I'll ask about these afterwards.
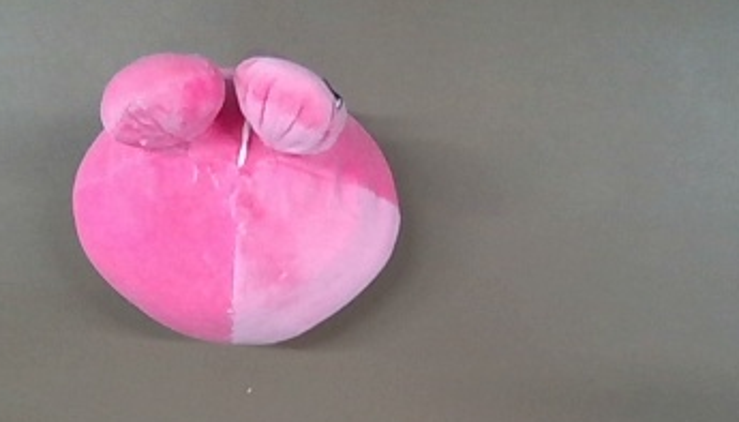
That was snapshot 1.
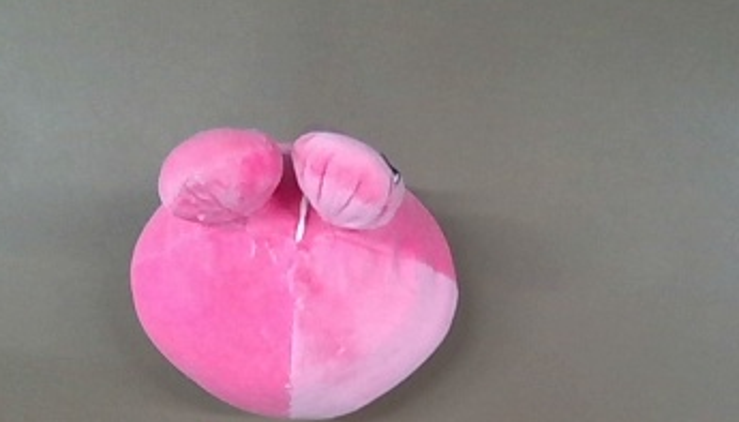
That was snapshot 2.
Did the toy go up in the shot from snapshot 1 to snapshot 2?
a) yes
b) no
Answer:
b) no
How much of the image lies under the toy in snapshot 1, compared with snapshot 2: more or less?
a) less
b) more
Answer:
b) more
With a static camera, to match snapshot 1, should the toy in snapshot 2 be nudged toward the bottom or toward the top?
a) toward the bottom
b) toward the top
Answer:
b) toward the top
